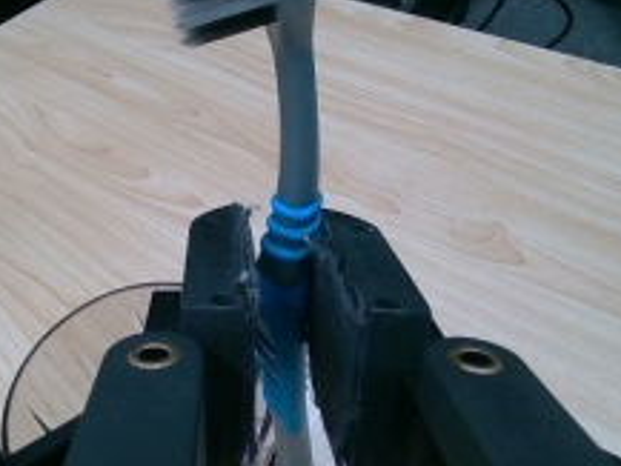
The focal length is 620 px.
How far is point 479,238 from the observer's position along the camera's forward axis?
0.326m

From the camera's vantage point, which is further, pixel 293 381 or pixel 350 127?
pixel 350 127

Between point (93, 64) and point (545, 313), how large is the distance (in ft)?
1.231

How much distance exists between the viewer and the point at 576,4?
163.5cm

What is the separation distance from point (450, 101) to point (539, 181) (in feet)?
0.276

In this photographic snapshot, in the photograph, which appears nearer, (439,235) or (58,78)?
(439,235)

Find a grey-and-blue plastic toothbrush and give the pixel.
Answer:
[284, 155]

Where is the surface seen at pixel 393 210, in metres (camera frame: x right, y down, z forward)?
(0.043, -0.012, 0.344)

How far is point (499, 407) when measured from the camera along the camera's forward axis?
0.068 metres

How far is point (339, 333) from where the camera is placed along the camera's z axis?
0.284 feet

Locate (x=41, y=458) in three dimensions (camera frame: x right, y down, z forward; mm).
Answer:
(-29, 25, 64)

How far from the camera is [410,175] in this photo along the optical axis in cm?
36.2

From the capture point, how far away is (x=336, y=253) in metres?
0.094

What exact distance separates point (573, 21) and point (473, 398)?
1.712 metres

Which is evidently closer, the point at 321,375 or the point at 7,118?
the point at 321,375

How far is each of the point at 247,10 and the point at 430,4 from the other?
1.632 m

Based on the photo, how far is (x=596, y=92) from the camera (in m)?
0.397

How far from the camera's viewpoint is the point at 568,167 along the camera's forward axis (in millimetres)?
356
